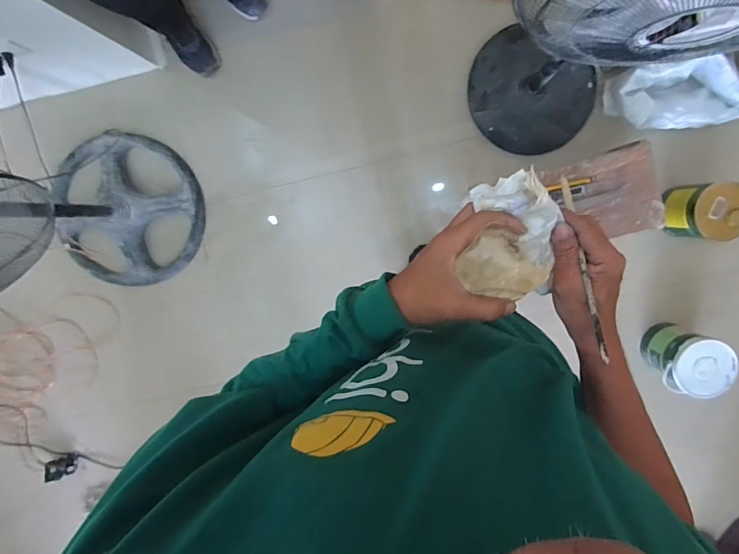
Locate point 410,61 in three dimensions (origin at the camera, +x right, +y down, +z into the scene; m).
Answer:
(0.130, -0.662, 1.347)

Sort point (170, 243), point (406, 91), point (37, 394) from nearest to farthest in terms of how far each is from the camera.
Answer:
point (406, 91) → point (170, 243) → point (37, 394)

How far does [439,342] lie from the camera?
0.41 metres

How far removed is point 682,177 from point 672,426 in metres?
0.87

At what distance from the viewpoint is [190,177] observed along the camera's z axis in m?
1.49

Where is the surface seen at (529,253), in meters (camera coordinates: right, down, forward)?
(0.157, -0.023, 0.417)

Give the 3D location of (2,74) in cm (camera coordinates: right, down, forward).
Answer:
(-94.5, -52.6, 123.4)

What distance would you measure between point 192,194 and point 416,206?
73.3 cm

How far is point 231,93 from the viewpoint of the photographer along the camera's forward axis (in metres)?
1.45

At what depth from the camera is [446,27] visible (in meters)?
1.29

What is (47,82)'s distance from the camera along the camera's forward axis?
4.359 feet

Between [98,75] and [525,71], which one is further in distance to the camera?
[98,75]

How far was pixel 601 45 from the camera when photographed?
1.815ft

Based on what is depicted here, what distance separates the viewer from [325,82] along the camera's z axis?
4.689ft

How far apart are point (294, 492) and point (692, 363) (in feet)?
4.48

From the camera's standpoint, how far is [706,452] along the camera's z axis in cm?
143.3

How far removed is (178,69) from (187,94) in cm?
7.2

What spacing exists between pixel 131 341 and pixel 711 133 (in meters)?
2.05

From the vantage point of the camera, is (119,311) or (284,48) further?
(119,311)

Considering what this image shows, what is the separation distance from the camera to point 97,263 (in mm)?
1554

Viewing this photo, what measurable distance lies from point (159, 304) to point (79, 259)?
0.28 metres

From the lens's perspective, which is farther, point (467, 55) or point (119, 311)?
point (119, 311)

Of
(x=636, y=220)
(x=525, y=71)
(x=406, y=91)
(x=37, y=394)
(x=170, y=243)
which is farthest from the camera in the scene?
(x=37, y=394)
